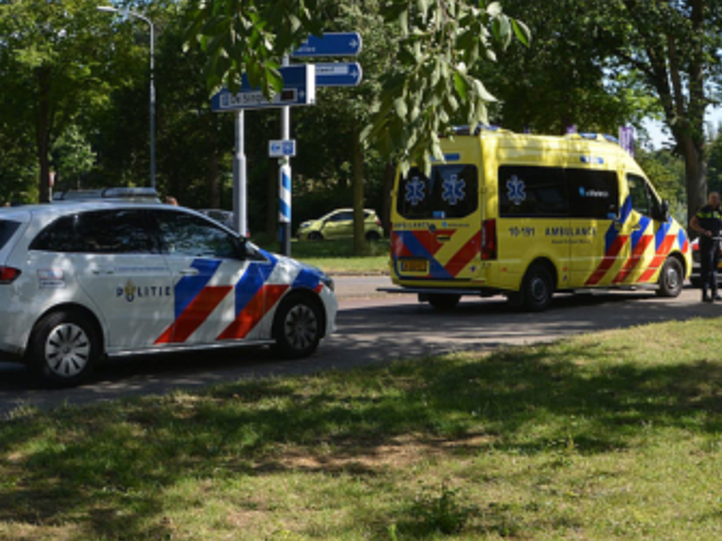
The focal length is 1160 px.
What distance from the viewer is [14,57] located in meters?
50.1

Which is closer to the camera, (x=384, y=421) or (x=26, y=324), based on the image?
(x=384, y=421)

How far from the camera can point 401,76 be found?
4.43m

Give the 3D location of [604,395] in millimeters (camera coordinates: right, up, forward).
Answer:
(1888, -966, 8935)

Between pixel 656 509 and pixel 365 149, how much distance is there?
247cm

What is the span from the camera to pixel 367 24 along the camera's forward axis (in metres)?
30.7

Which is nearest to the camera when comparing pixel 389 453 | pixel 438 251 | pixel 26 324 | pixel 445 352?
pixel 389 453

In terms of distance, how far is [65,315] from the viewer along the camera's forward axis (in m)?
9.97

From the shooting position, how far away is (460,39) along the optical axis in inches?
174

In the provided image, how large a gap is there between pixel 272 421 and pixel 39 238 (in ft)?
10.2

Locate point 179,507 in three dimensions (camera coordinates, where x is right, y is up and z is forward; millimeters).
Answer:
(-900, -1181, 5891)

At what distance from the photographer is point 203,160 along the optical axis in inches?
2316

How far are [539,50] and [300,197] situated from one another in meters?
31.5

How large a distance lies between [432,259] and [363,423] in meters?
8.52

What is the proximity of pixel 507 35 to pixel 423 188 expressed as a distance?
1198 centimetres

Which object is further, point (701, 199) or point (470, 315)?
point (701, 199)

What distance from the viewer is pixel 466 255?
16.1 metres

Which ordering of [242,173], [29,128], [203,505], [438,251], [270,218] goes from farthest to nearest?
1. [29,128]
2. [270,218]
3. [242,173]
4. [438,251]
5. [203,505]

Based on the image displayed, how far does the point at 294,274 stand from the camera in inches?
465

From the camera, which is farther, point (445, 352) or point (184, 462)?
point (445, 352)

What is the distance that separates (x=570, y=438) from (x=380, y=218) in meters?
39.9

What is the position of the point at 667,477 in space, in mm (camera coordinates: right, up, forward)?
(1688, -1139, 6360)

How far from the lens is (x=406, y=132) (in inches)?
174
